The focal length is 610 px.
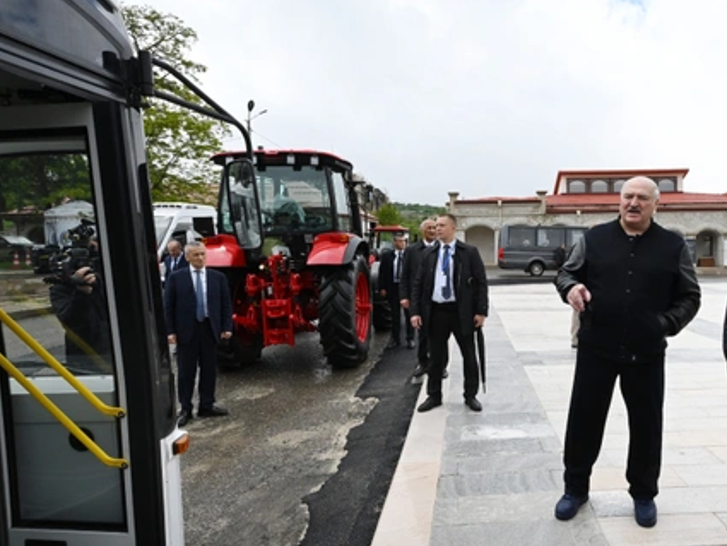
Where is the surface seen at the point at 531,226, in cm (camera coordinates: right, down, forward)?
(731, -200, 2623)

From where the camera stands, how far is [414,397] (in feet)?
19.5

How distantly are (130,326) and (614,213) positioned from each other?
31.1 metres

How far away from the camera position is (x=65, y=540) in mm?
2335

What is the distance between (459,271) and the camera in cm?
520

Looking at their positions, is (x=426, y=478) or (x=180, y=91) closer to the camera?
(x=426, y=478)

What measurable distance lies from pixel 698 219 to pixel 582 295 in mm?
32161

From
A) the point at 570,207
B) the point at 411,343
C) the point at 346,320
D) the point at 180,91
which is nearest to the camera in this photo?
the point at 346,320

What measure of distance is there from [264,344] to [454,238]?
302cm

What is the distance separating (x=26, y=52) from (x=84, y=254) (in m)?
0.77

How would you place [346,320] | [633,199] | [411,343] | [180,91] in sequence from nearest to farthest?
[633,199] < [346,320] < [411,343] < [180,91]

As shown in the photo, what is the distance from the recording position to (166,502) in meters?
2.27

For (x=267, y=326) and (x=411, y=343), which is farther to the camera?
(x=411, y=343)

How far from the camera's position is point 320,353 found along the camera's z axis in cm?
841

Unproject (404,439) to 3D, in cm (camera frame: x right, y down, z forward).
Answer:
(32, 129, 472)

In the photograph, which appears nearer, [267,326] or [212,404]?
[212,404]

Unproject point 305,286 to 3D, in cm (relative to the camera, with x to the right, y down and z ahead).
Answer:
(-69, 17, 746)

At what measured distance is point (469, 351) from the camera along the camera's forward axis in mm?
5256

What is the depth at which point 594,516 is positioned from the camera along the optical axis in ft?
10.1

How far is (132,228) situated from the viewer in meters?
2.10

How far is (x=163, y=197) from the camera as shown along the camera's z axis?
2028 centimetres

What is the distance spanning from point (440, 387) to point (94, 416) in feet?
11.5

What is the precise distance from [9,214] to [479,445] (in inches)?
127
